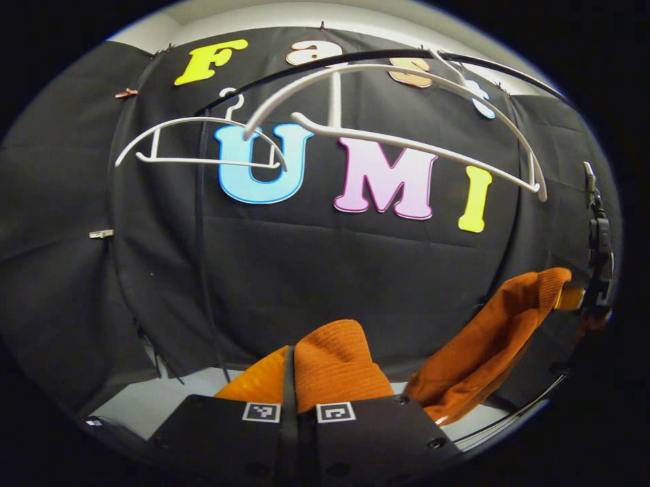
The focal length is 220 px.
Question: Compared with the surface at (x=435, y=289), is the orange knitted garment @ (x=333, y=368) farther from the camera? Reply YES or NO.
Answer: NO

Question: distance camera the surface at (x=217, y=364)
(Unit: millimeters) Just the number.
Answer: 932

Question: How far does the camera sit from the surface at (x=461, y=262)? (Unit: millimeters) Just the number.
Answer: 748

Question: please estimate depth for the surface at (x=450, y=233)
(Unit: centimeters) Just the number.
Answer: 71.5

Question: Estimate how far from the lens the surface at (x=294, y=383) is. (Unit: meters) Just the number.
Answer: 0.091

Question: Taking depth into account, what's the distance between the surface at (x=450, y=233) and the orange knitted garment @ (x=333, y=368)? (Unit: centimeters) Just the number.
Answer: 78.1

